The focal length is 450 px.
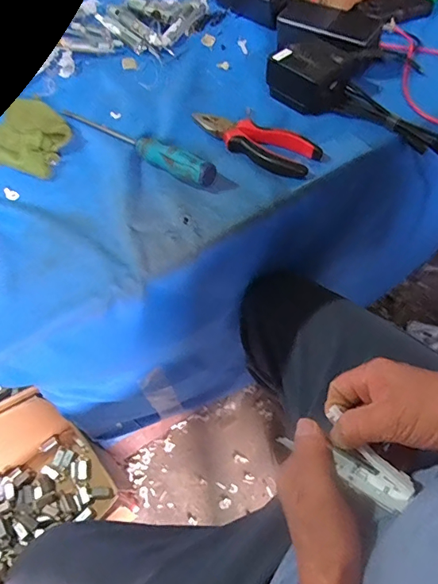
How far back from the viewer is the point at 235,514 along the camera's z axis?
882 millimetres

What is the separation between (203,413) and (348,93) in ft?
2.333

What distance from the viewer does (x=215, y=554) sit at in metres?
0.406

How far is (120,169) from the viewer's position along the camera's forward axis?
0.501 metres

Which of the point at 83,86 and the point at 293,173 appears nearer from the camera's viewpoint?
the point at 293,173

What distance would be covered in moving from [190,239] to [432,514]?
30.4cm

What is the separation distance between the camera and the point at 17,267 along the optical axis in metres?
0.435

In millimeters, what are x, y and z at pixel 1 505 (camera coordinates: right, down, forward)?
(-431, 425, 886)

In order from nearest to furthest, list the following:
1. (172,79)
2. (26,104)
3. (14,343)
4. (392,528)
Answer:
(392,528), (14,343), (26,104), (172,79)

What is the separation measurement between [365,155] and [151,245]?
260 millimetres

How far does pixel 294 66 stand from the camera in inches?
21.00

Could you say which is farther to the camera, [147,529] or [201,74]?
[201,74]

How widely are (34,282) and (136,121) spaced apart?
25.3cm

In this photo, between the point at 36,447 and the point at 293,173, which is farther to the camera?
the point at 36,447

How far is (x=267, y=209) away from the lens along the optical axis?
0.474 meters

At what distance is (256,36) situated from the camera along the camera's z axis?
0.651 meters

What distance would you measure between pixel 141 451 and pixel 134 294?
645 millimetres

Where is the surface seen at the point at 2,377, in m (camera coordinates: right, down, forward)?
(-0.200, 0.079, 0.413)

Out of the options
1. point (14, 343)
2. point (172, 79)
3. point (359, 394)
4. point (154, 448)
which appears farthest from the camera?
point (154, 448)

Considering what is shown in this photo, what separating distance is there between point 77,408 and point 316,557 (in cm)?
43.8

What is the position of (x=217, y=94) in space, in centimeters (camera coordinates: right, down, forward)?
(-0.3, -25.9, 58.4)

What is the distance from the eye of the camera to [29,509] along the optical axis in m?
0.882

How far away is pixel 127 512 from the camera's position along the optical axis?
75.8 cm
